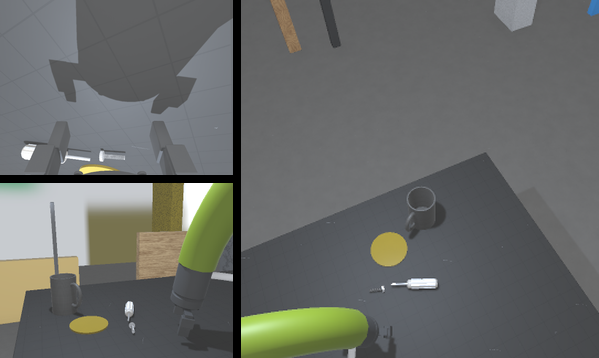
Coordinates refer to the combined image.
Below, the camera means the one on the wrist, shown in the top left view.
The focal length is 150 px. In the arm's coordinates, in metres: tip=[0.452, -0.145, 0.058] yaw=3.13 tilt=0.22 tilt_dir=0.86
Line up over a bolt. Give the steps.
Bolt: at (104, 156)
Going straight down, the gripper lands at: (112, 107)
Gap right in the picture ≈ -0.011 m
Gap up in the picture ≈ -0.102 m
Picture right, in the arm's axes = (cos(yaw), sin(yaw)) = (cos(3.13), sin(3.13)) = (-1.000, 0.012)
Picture up, in the arm's axes = (-sin(yaw), cos(yaw)) = (-0.012, -1.000)
Move = gap right × picture right + gap up × picture up = -0.011 × (-1.000, 0.012) + (-0.102) × (-0.012, -1.000) = (0.012, 0.102) m
Goal = tip + move = (0.452, -0.145) + (0.012, 0.102) = (0.464, -0.043) m
Length of the move = √(0.012² + 0.102²) = 0.103 m
Already lined up (within 0.02 m)? 0.103 ≥ 0.02, so no
